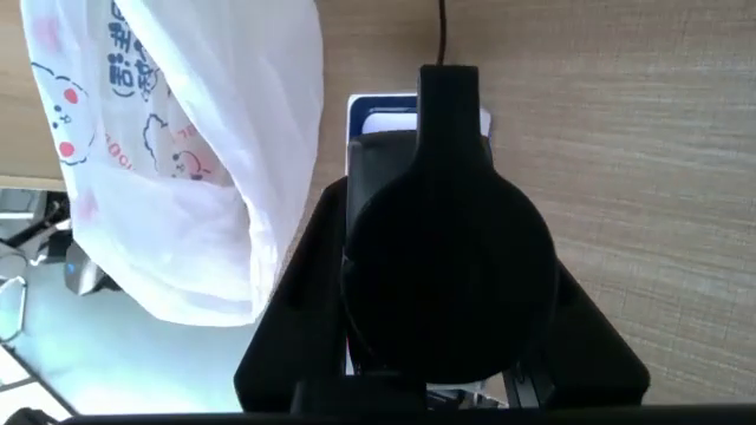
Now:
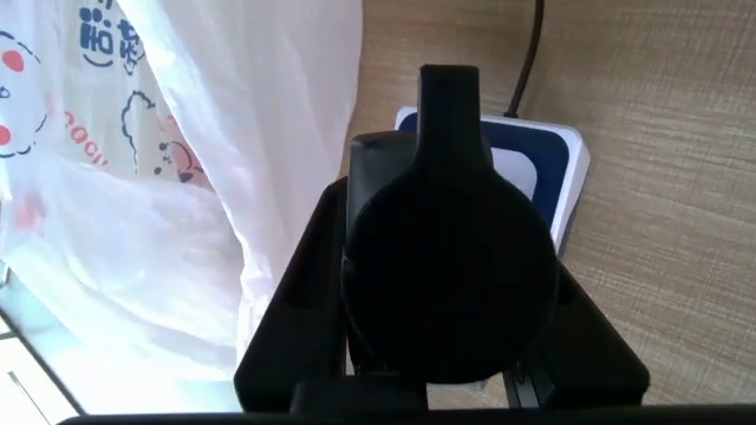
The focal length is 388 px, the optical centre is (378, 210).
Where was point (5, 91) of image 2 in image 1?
[68, 117]
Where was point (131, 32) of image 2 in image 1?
[145, 68]
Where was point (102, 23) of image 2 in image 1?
[123, 63]
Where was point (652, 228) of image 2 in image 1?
[541, 160]
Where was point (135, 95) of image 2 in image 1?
[151, 117]
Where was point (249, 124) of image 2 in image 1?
[244, 122]
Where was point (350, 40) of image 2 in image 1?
[313, 55]
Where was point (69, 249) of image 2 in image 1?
[116, 235]
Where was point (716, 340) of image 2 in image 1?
[590, 231]
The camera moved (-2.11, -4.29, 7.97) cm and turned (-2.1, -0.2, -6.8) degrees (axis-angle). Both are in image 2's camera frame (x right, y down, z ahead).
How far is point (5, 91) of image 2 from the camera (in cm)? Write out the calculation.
In image 1: (68, 117)
Lens distortion: small
With the camera's turn undone = (68, 117) rotated by (2.1, 0.2, 6.8) degrees = (81, 66)
Parallax in x = 81 − 5 = 76 px
Pixels from centre = 81 − 378 = -297 px
Depth = (focal length × move right − pixels from centre × move ahead) ÷ parallax = (388 × (-2.11) − (-297) × 7.97) ÷ 76 = (-818.68 − (-2367.09)) ÷ 76 = 1548.41 ÷ 76 = 20.4 cm
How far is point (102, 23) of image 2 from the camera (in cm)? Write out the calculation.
In image 1: (123, 63)
Lens distortion: small
With the camera's turn undone = (123, 63) rotated by (2.1, 0.2, 6.8) degrees = (141, 17)
Parallax in x = 141 − 102 = 39 px
Pixels from centre = 141 − 378 = -237 px
Depth = (focal length × move right − pixels from centre × move ahead) ÷ parallax = (388 × (-2.11) − (-237) × 7.97) ÷ 39 = (-818.68 − (-1888.89)) ÷ 39 = 1070.21 ÷ 39 = 27.4 cm
